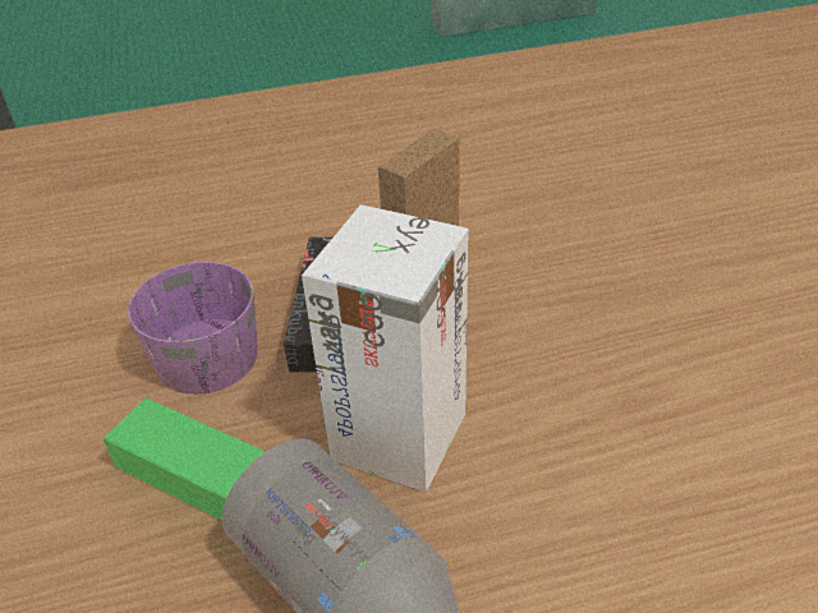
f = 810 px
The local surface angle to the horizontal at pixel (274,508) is 29 degrees.
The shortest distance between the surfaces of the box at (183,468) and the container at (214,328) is 2 cm.
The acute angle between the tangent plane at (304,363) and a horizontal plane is 90 degrees.
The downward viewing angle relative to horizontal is 41 degrees.
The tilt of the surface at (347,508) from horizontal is 14 degrees.
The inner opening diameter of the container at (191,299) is 6 cm.
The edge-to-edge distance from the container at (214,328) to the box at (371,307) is 7 cm.
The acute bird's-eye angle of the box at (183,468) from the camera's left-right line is 29 degrees.
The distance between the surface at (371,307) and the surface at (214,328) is 18 cm.
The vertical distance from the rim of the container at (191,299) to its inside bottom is 4 cm.
